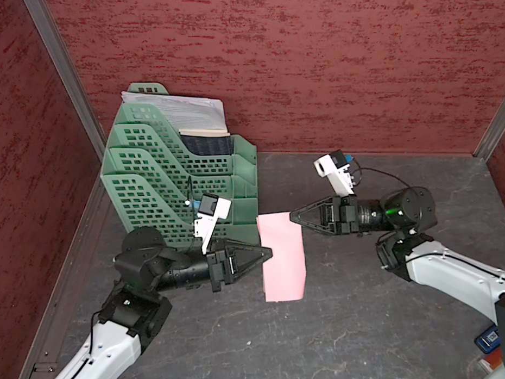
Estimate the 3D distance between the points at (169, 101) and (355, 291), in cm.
64.0
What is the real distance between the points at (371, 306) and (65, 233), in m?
0.812
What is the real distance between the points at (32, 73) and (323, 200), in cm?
74.4
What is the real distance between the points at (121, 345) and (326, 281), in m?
0.553
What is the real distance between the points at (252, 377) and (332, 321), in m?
0.214
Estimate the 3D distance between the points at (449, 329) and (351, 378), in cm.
25.9
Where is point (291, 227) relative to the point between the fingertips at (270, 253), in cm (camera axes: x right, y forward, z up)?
3.5, 1.4, 4.2
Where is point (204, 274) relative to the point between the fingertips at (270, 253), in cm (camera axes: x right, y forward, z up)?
-9.7, -5.4, -2.3
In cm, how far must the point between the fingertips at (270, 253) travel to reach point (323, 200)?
12.5
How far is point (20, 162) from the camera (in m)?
0.862
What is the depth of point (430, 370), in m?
0.838
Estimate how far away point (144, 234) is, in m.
0.559
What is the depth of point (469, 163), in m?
1.218
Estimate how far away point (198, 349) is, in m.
0.858
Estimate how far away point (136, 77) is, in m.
1.055
